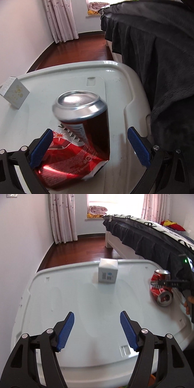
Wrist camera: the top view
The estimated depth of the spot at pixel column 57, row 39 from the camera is 142 cm.
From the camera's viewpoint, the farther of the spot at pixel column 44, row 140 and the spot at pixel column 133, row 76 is the spot at pixel column 133, row 76.
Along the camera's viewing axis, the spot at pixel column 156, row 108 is 9 cm out.
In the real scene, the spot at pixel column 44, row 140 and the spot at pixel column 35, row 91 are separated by 17 cm, point to point.
